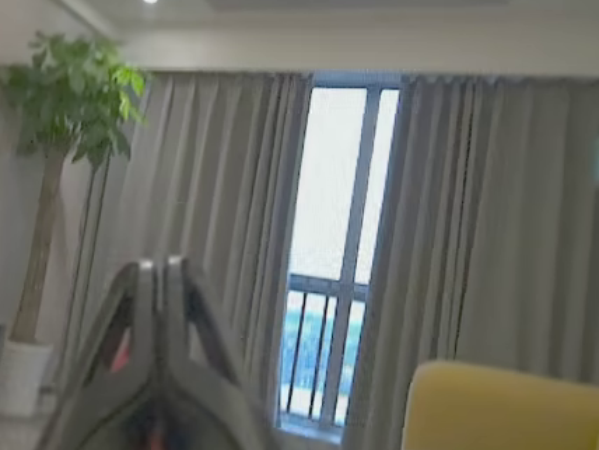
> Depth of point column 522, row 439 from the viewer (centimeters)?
The camera is 249.8 cm from point column 522, row 439.
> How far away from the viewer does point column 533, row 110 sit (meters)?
Its depth is about 3.579 m.
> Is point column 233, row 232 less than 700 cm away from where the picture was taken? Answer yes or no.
Yes.
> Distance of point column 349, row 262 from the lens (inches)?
I'd estimate 148.9 in.
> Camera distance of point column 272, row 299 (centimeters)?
The depth is 368.7 cm.
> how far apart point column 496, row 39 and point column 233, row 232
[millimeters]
Somewhere around 1607 mm.
